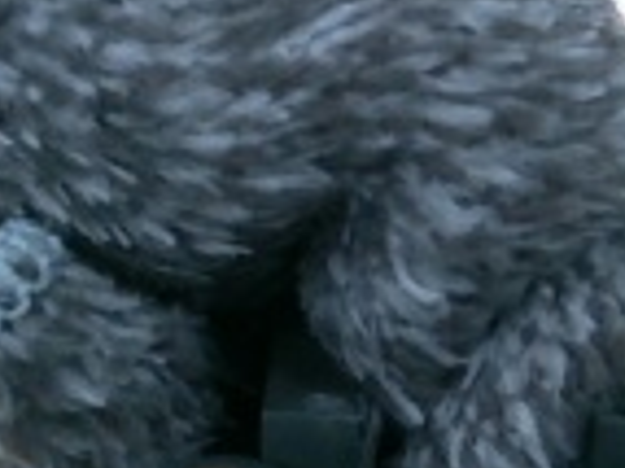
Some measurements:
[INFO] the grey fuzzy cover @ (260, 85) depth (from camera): 7.2 cm
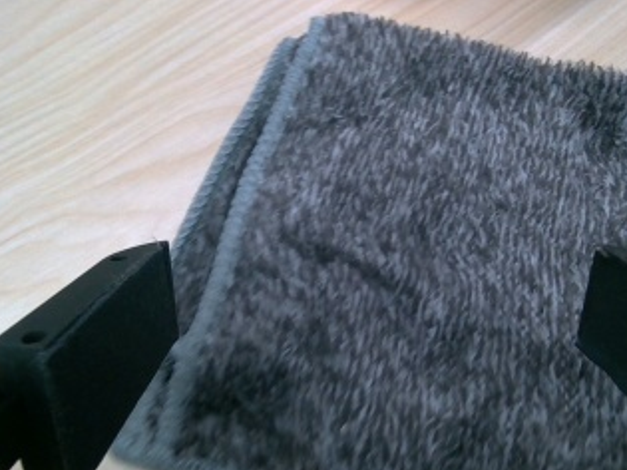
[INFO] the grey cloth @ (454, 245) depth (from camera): 13.6 cm
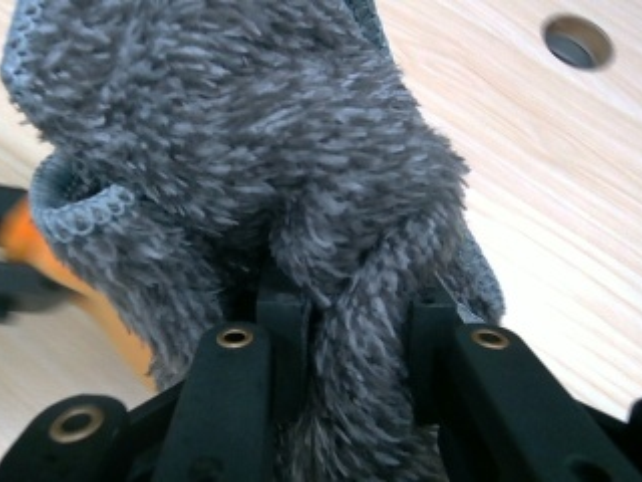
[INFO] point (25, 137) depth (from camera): 22.2 cm
